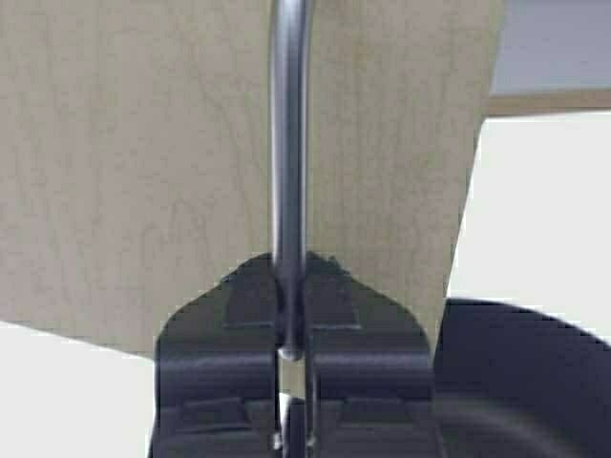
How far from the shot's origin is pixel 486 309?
0.427m
